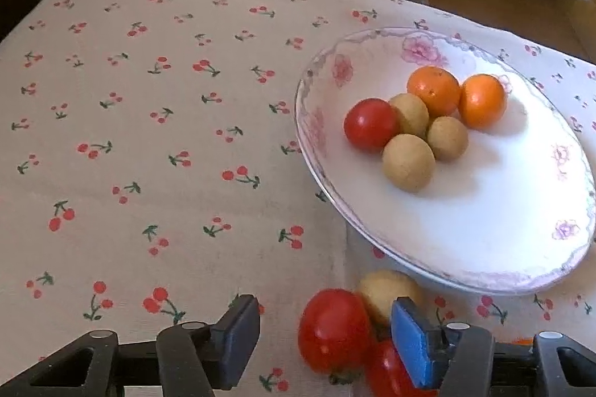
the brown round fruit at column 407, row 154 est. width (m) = 0.029
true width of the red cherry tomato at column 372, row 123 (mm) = 29
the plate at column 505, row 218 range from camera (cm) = 23.0
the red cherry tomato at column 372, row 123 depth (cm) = 21.4
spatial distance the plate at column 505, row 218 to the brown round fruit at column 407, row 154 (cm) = 7.2
